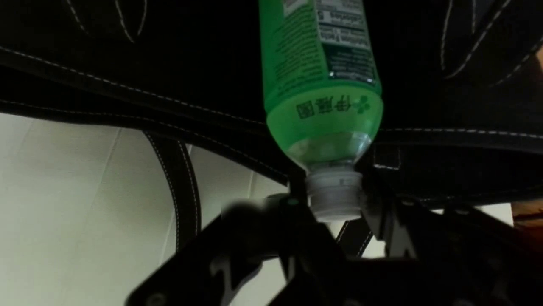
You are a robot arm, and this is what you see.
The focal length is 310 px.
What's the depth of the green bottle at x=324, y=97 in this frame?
5.7 in
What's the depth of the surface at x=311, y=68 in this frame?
5.7 in
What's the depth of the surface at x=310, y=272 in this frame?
3.3 in
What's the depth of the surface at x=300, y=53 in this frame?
5.9 in
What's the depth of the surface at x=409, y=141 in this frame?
7.2 in
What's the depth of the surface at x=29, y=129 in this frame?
12.4 in
